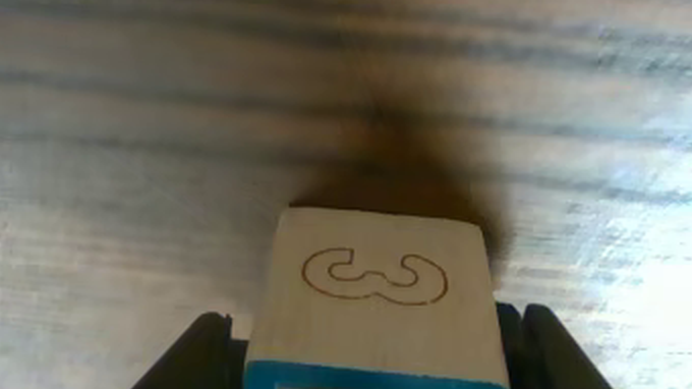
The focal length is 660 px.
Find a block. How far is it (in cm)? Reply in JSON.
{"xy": [375, 381], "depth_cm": 7.6}
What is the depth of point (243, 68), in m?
0.09
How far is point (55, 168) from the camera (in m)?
0.10
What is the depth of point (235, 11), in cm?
8.8
